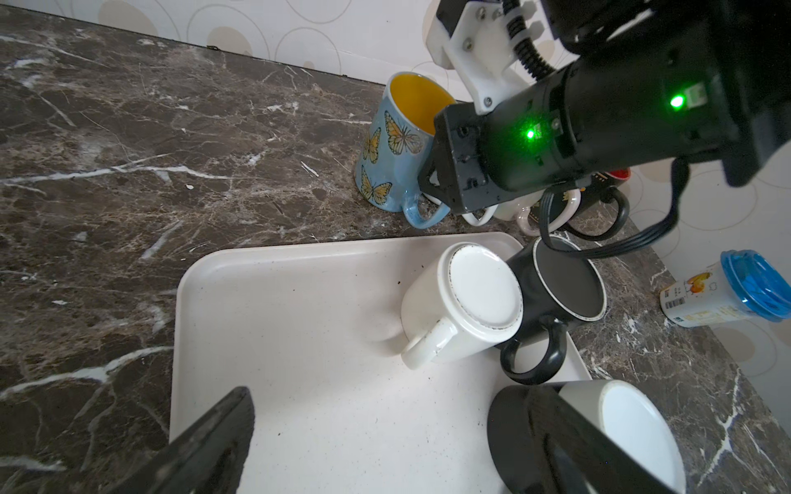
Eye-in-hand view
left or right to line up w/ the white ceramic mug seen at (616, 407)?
right
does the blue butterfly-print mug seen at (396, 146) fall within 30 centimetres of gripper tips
yes
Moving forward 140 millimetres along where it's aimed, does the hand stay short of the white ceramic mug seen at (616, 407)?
no
